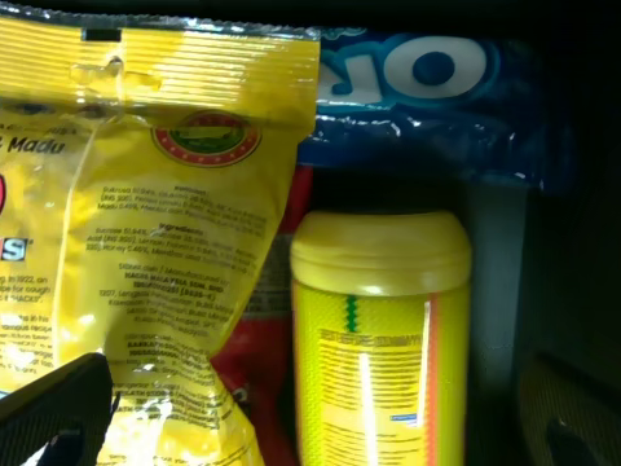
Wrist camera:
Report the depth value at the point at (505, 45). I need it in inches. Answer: 4.8 inches, roughly.
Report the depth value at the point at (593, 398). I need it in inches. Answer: 2.8 inches, roughly.
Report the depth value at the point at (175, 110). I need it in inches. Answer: 4.8 inches, roughly.
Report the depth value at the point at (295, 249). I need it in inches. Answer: 4.7 inches, roughly.
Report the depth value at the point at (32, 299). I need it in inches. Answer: 3.9 inches, roughly.
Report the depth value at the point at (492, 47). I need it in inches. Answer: 4.7 inches, roughly.
